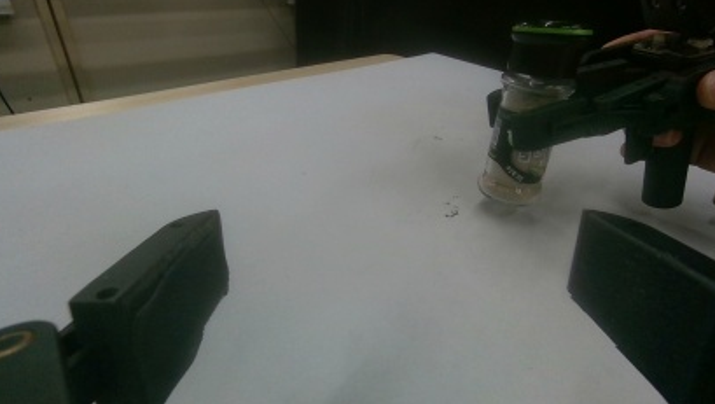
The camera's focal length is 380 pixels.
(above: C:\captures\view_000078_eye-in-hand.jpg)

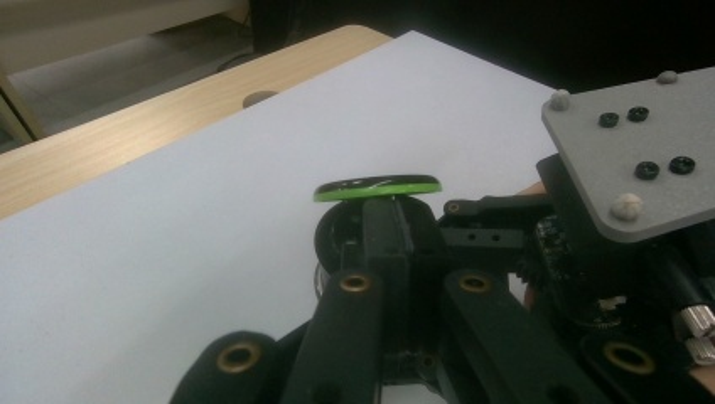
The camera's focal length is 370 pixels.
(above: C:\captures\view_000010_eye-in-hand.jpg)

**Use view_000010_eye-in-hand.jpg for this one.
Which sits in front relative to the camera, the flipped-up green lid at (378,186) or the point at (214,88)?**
the flipped-up green lid at (378,186)

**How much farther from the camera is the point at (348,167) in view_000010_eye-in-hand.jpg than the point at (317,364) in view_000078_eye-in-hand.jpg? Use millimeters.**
141 millimeters

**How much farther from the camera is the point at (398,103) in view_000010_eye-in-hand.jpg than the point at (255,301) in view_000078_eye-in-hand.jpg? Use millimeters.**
191 millimeters

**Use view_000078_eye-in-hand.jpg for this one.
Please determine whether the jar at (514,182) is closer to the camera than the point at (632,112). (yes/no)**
no

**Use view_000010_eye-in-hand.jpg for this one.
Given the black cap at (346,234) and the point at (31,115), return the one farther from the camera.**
the point at (31,115)

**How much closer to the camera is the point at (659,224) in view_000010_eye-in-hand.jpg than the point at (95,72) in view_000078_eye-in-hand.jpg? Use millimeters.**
1168 millimeters

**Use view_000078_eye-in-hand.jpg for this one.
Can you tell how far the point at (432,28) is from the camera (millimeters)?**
about 908 millimeters

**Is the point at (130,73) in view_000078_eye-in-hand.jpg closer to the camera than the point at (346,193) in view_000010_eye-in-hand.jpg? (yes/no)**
no

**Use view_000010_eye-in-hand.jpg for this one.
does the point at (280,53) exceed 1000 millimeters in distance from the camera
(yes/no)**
no

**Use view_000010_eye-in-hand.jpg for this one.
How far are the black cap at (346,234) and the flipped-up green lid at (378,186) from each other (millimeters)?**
about 17 millimeters

